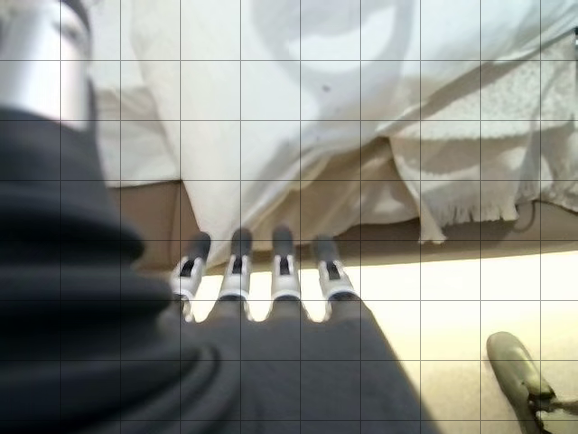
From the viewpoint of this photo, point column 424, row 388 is 510 millimetres away.
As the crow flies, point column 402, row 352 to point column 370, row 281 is 132 millimetres.
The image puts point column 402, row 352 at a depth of 540 millimetres.
